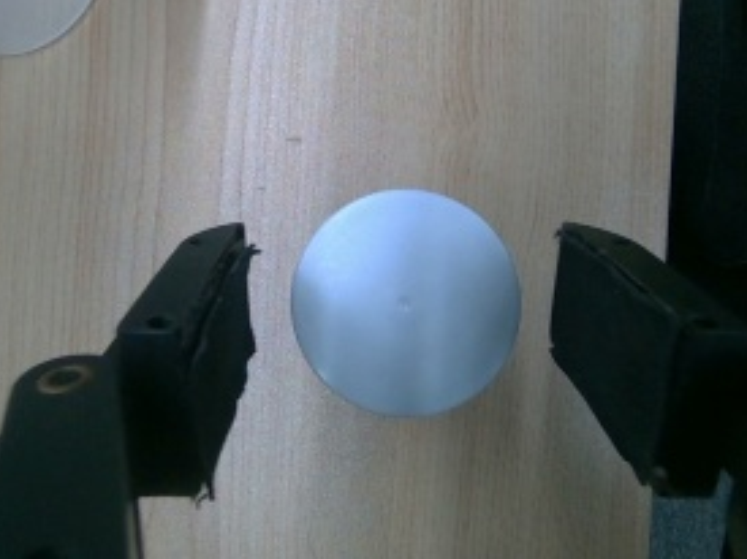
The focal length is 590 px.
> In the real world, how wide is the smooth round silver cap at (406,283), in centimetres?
4.0 cm
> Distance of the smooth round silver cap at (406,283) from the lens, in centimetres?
10.3 cm
